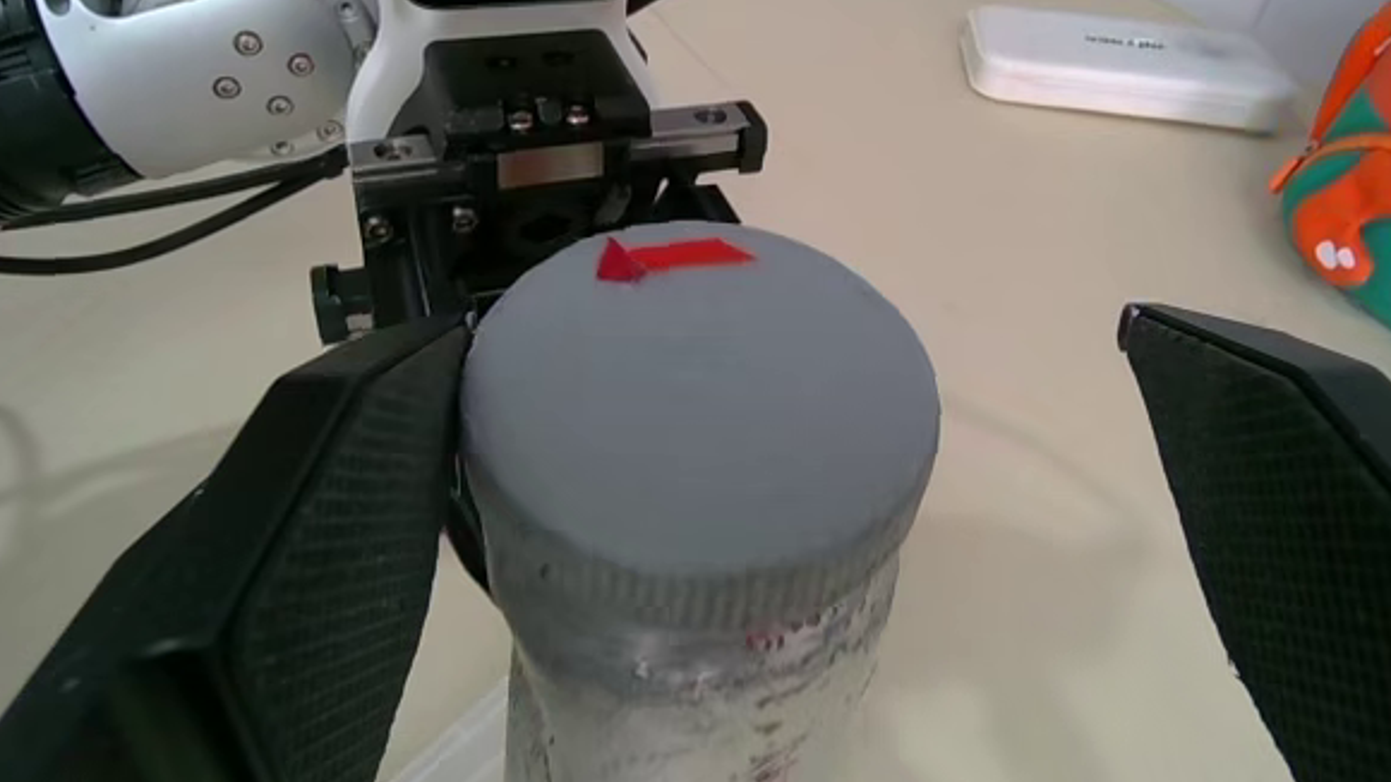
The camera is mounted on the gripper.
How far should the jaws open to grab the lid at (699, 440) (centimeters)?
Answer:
approx. 4.6 cm
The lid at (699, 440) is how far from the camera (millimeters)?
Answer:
approx. 90 mm
